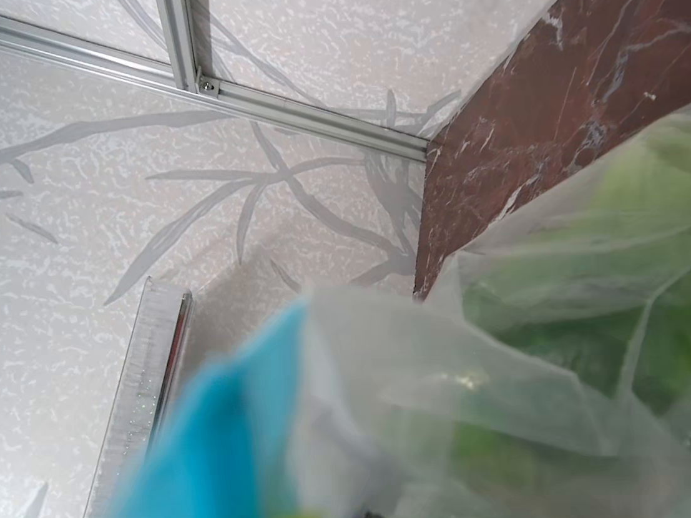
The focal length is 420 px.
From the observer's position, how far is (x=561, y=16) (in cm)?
41.0

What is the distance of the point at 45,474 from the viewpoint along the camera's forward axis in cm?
56.4

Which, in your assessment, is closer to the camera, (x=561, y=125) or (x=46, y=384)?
(x=561, y=125)

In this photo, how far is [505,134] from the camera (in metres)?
0.466

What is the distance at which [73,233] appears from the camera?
629mm

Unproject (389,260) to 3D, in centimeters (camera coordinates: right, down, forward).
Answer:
(7.8, 0.5, 73.4)

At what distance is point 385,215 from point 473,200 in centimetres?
24.8

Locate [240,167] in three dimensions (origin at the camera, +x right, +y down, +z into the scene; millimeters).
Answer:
(-171, -136, 703)

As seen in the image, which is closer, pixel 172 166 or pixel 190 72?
pixel 190 72

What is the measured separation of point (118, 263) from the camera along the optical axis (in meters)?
0.635

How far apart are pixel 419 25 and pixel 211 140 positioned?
35.8 centimetres

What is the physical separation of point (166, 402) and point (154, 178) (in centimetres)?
32.3

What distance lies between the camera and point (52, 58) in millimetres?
657

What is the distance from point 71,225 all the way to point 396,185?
0.512 meters

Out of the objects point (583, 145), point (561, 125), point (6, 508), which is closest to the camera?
point (583, 145)

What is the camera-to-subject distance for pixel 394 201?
0.754 meters

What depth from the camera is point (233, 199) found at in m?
0.691

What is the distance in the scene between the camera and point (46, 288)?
608mm

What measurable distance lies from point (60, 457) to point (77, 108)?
47.1cm

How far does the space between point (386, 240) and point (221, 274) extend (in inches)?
11.09

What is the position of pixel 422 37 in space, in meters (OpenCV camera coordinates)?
(0.097, -0.258, 0.549)

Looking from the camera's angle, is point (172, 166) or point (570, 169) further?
point (172, 166)

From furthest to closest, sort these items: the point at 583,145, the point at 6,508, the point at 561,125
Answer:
the point at 6,508
the point at 561,125
the point at 583,145
